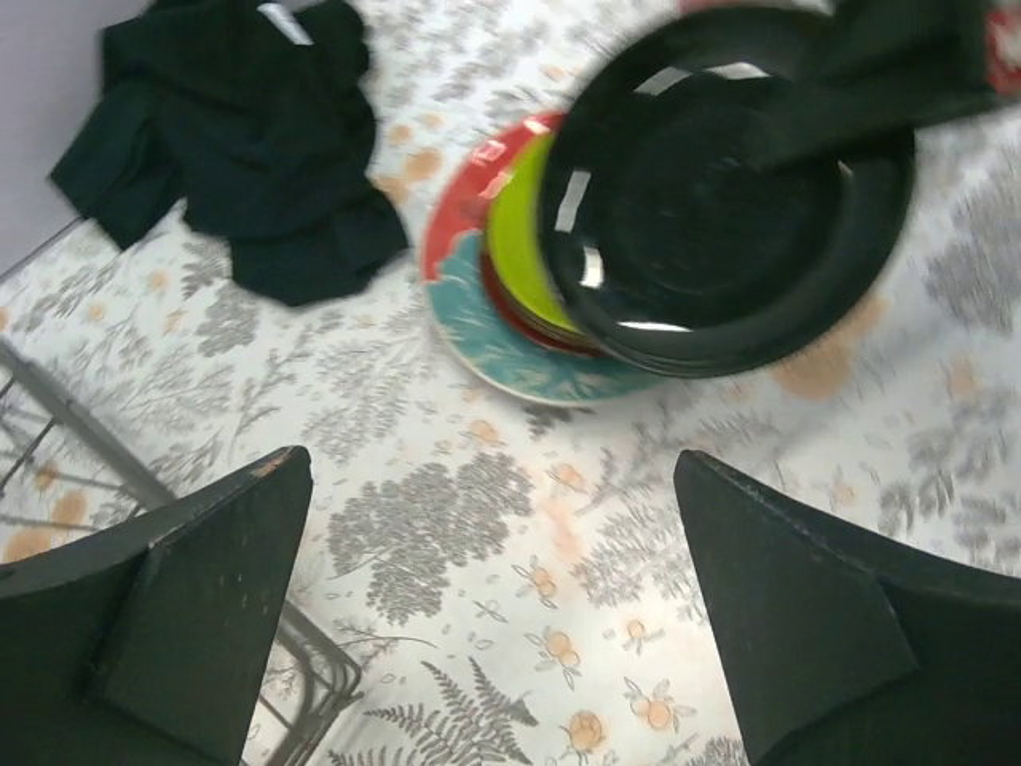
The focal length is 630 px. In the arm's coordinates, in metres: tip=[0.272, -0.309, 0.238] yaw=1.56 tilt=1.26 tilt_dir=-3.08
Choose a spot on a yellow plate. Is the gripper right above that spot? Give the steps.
Yellow plate: pixel (512, 240)
Going straight down, the gripper lands at: (581, 561)
Offset right in the image ≈ -0.028 m
Offset up in the image ≈ 0.182 m
Image right, in the arm's axes = (cos(yaw), sin(yaw)) = (cos(1.56), sin(1.56)) = (0.011, 1.000)
Image up, in the arm's axes = (-sin(yaw), cos(yaw)) = (-1.000, 0.011)
Move = offset right × image right + offset up × image up = -0.028 × (0.011, 1.000) + 0.182 × (-1.000, 0.011) = (-0.182, -0.026) m
New position = tip + move = (0.272, -0.309) + (-0.182, -0.026) = (0.090, -0.335) m
Distance to move = √((-0.182)² + (-0.026)²) = 0.184 m
Lined up (within 0.02 m)? 0.184 ≥ 0.02, so no
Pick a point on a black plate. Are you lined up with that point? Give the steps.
Black plate: pixel (704, 267)
Going straight down, the gripper lands at: (581, 561)
Offset right in the image ≈ 0.070 m
Offset up in the image ≈ 0.111 m
Image right, in the arm's axes = (cos(yaw), sin(yaw)) = (cos(1.56), sin(1.56)) = (0.011, 1.000)
Image up, in the arm's axes = (-sin(yaw), cos(yaw)) = (-1.000, 0.011)
Move = offset right × image right + offset up × image up = 0.070 × (0.011, 1.000) + 0.111 × (-1.000, 0.011) = (-0.110, 0.071) m
New position = tip + move = (0.272, -0.309) + (-0.110, 0.071) = (0.162, -0.238) m
Distance to move = √((-0.110)² + 0.071²) = 0.131 m
Lined up (within 0.02 m)? 0.131 ≥ 0.02, so no
